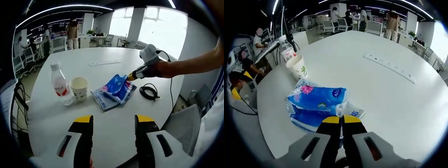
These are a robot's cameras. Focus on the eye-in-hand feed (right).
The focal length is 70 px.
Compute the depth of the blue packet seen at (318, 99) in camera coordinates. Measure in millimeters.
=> 147
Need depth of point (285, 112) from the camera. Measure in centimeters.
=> 17.4
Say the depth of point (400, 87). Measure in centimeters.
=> 20.5
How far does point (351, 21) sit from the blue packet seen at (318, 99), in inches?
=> 120.3
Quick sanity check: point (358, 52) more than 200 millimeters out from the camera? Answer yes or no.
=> yes
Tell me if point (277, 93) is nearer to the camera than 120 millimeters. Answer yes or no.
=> no
